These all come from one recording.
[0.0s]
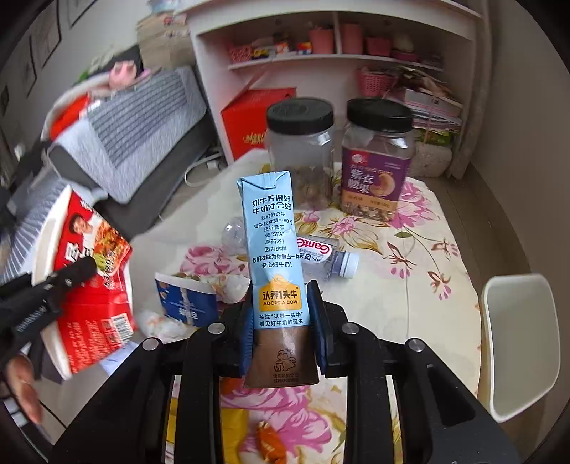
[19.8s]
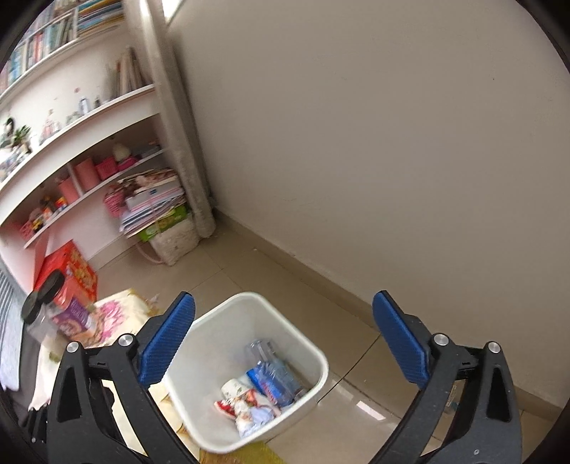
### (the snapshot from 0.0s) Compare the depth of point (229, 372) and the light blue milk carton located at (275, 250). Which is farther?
The light blue milk carton located at (275, 250).

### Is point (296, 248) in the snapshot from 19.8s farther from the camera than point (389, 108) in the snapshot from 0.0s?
Yes.

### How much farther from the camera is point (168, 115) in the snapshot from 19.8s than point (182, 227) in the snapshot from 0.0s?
25.5 centimeters.

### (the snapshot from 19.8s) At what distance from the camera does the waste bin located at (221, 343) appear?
Roughly 38.8 centimeters.

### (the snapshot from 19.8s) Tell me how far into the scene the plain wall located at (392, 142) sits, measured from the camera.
Roughly 28.8 centimeters.

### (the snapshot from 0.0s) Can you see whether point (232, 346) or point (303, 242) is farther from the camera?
Point (303, 242).

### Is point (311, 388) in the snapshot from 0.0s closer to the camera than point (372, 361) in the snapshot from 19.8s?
Yes.

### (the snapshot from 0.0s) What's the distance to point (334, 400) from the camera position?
Roughly 17.6 centimeters.

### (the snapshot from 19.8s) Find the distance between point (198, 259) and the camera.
Roughly 90.6 centimeters.

